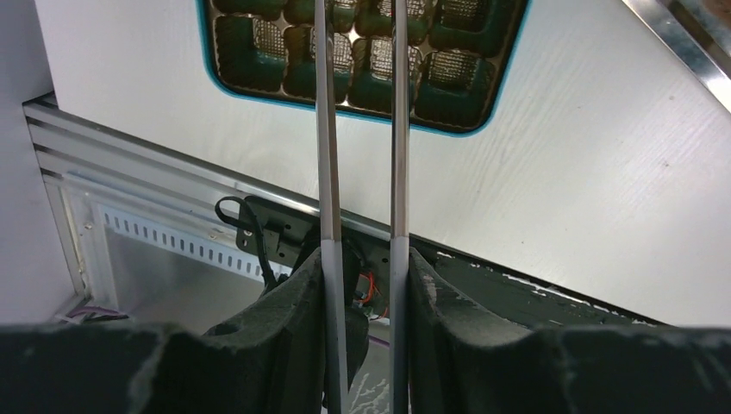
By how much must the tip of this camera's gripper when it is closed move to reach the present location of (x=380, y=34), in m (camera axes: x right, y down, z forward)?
(0.007, -0.122, 0.073)

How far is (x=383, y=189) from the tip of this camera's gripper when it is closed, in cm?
18.7

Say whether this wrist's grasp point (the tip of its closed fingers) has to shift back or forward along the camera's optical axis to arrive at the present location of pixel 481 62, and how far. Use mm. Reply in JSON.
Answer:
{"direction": "forward", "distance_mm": 82}

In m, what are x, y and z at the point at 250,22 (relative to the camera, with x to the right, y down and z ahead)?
(-0.075, -0.115, 0.230)

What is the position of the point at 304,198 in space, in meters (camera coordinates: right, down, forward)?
(-0.063, -0.009, 0.353)

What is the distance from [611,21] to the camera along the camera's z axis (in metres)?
0.234

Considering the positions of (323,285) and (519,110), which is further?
(519,110)

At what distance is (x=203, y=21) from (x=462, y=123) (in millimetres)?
168

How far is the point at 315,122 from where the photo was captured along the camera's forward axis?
12.06 inches

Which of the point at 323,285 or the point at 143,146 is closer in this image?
the point at 323,285

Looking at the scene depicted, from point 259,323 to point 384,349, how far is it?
1.364 feet

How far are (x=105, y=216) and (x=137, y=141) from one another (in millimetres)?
117

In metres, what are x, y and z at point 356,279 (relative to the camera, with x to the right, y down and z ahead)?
(-0.014, 0.068, 0.352)

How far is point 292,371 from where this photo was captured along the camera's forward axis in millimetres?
79

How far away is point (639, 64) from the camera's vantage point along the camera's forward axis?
0.804 feet

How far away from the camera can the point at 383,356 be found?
1.548 ft

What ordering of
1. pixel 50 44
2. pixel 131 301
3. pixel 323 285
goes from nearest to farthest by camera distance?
pixel 323 285 < pixel 50 44 < pixel 131 301

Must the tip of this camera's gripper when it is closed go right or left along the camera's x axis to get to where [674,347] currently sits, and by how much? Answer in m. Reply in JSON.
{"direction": "right", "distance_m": 0.029}

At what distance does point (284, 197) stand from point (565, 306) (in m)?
0.301

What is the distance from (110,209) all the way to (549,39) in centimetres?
44.1

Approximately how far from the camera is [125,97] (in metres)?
0.319

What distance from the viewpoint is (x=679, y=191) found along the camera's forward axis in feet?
0.950

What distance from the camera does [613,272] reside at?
1.131 ft

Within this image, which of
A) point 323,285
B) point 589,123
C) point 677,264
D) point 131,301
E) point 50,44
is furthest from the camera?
point 131,301

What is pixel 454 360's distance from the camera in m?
0.064

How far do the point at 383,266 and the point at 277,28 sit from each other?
236 millimetres
